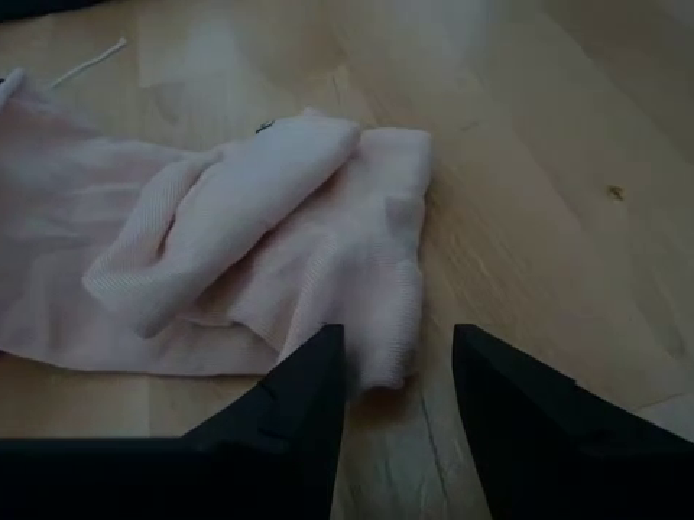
From the camera, how far is the light pink cloth at x=234, y=230, in meters?
0.114 m
the depth at pixel x=383, y=364, in meters?
0.110 m
Pixel x=545, y=246 and pixel x=383, y=496: which of them is farther from the lens?
pixel x=545, y=246
the depth at pixel x=73, y=402, in meters?
0.126 m
camera to pixel x=161, y=325 distance pls
In meters, please.
0.109 m
How far off is pixel x=599, y=306 from whoever took this picture, in meters?
0.124 m
Estimate the distance between the camera and pixel x=654, y=285. In meters, please.
0.125 m
Let me check the distance from pixel x=383, y=496 to the light pink cloth at x=234, y=230. In meters, please.
0.071 m
